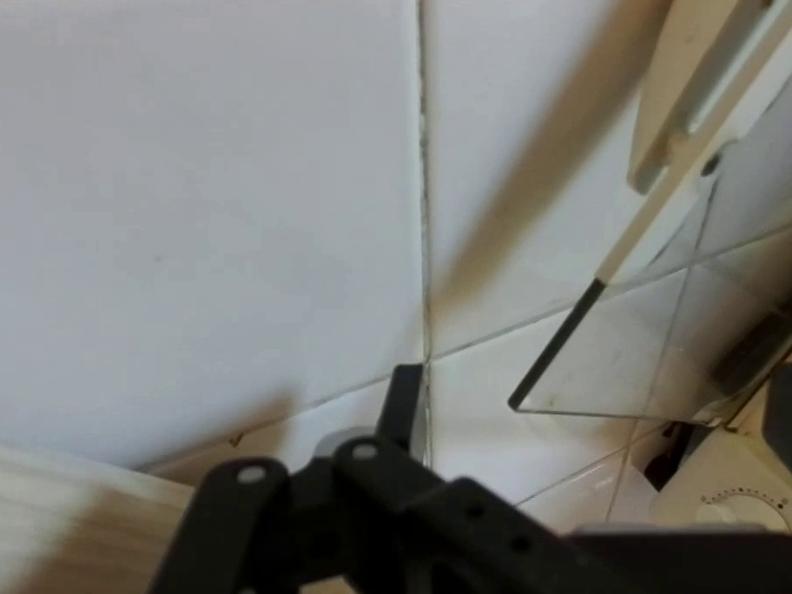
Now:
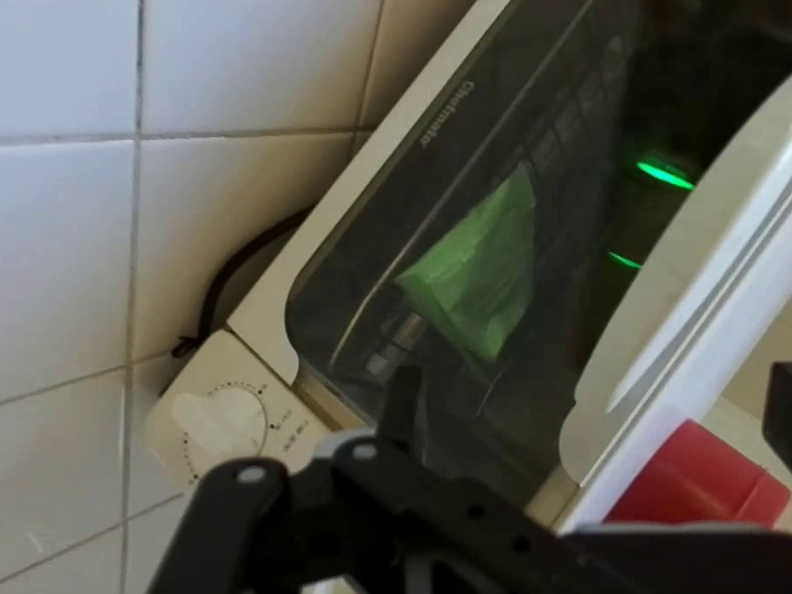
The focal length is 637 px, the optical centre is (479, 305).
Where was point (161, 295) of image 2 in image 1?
[668, 394]
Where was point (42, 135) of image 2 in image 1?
[629, 291]
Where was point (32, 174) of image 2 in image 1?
[613, 323]
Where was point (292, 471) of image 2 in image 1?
on the gripper
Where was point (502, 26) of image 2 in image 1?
out of view
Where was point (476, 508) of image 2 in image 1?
on the gripper
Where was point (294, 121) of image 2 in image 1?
out of view
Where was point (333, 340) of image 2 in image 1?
out of view
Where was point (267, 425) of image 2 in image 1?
out of view
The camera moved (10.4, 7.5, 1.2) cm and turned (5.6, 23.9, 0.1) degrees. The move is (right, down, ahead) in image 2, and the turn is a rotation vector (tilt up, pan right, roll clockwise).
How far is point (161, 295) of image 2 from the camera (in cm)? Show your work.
In image 1: (668, 394)
Lens distortion: small
With the camera's turn undone = (668, 394) rotated by (-5.6, -23.9, -0.1) degrees = (397, 455)
Shift in x = 397 - 161 = 236 px
Pixels from centre = 397 - 479 = -82 px
Depth = (focal length * move right - pixels from centre * move ahead) / shift = (637 * 10.4 - (-82) * 1.2) / 236 = (6624.8 - (-98.4)) / 236 = 6723.2 / 236 = 28.5 cm
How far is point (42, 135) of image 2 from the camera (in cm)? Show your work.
In image 1: (629, 291)
Lens distortion: small
With the camera's turn undone = (629, 291) rotated by (-5.6, -23.9, -0.1) degrees = (359, 354)
Shift in x = 359 - 42 = 317 px
Pixels from centre = 359 - 479 = -120 px
Depth = (focal length * move right - pixels from centre * move ahead) / shift = (637 * 10.4 - (-120) * 1.2) / 317 = (6624.8 - (-144)) / 317 = 6768.8 / 317 = 21.4 cm
